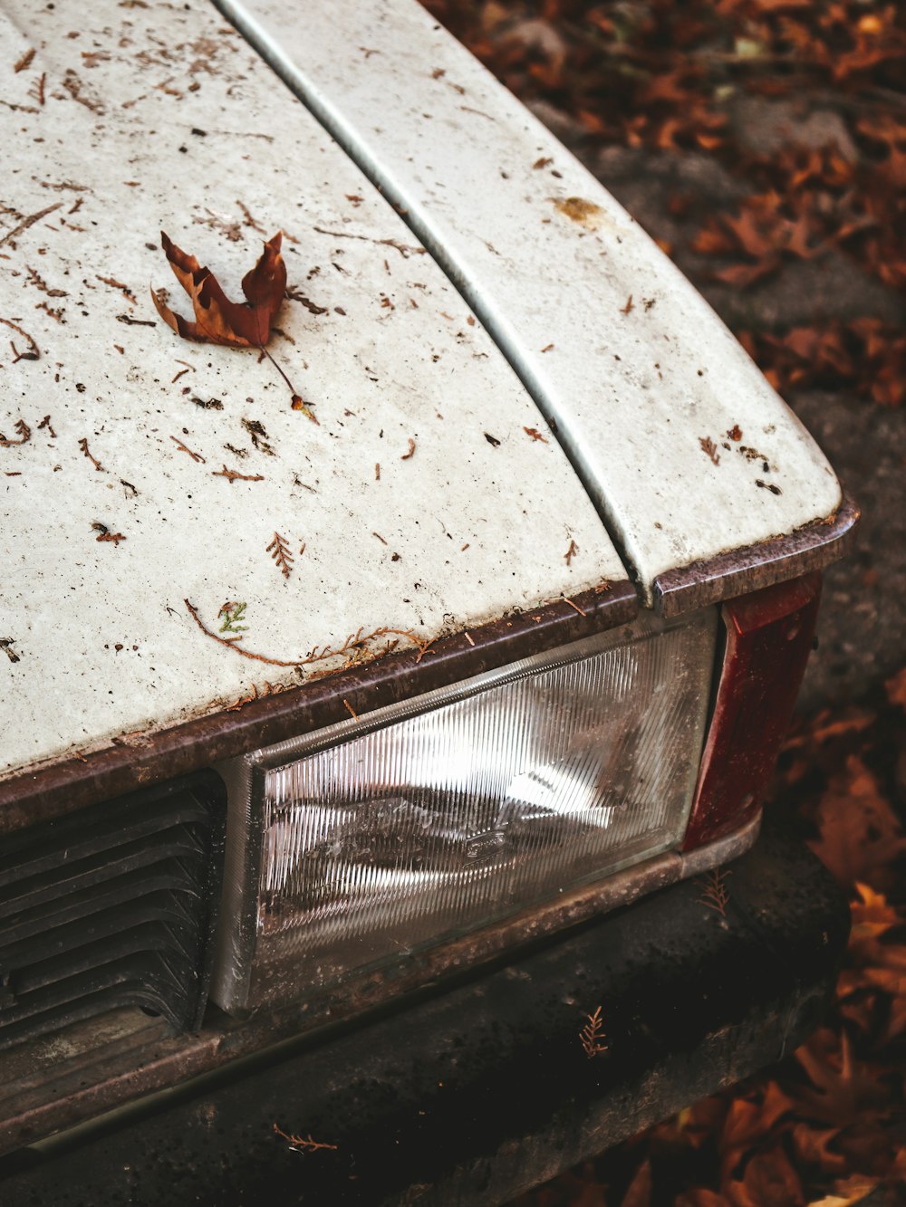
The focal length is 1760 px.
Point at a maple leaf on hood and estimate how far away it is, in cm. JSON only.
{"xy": [220, 305], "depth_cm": 85.8}
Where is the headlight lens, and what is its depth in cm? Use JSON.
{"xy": [460, 805], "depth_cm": 88.4}
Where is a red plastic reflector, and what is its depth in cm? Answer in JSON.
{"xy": [753, 704], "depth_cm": 94.2}
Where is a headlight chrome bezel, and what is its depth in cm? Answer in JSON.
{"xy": [401, 713], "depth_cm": 83.5}
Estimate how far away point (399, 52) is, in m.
1.084
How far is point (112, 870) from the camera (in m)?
0.796
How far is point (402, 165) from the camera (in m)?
0.989
